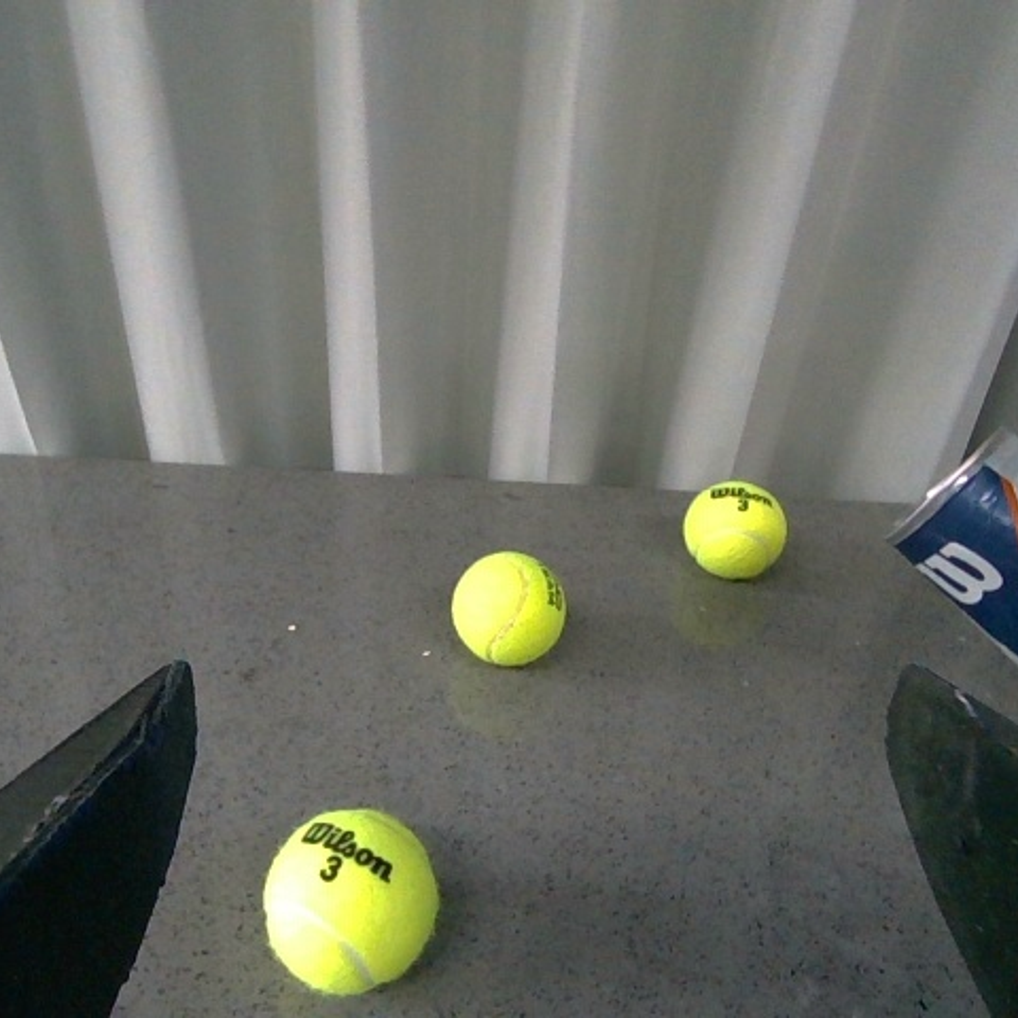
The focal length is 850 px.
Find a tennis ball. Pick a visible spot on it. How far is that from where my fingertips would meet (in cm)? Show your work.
Where the fingertips would meet: at (531, 700), depth ≈ 10.2 cm
Tennis ball: at (353, 891), depth ≈ 31.1 cm
Forward = object depth − fingertip depth = 31.1 − 10.2 = 20.9 cm
Right of the fingertips ≈ -4.7 cm
Down from the fingertips ≈ 11.5 cm
Straight-line distance = √(forward² + right² + down²) = √(20.9² + (-4.7)² + 11.5²) = 24.3 cm
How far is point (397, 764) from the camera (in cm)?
43.9
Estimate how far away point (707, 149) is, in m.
0.582
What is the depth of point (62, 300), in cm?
66.3
